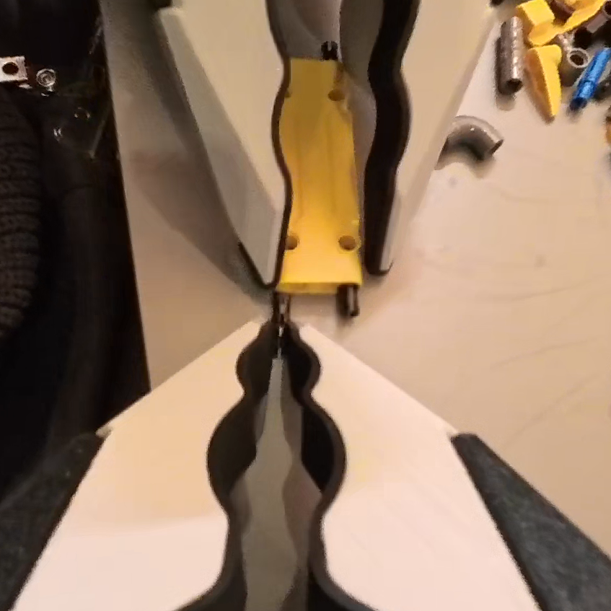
(1) how far behind the spot at pixel (396, 423), depth-wise, is the spot at pixel (366, 130)?
A. 3.4 inches B. 2.2 inches
Solution: A.
(2) how far behind the spot at pixel (377, 336), depth-wise, is the spot at pixel (74, 419)?
A. 2.3 inches B. 0.7 inches C. 4.3 inches D. 1.2 inches
Solution: D.
(3) What depth does the camera see the spot at pixel (3, 91) at?
A. 16.3 inches B. 8.1 inches C. 65.5 inches D. 32.7 inches
Solution: B.
(4) Depth to the spot at pixel (609, 95), please.
A. 5.0 inches B. 8.0 inches
Solution: B.
(5) For the log: distance between the spot at pixel (377, 336) and the spot at pixel (74, 419)?
A. 12.7 inches B. 2.4 inches C. 7.3 inches D. 4.2 inches
Solution: D.
(6) How far is the spot at pixel (396, 423) located from the spot at pixel (609, 95)?
A. 6.2 inches B. 4.1 inches
Solution: A.
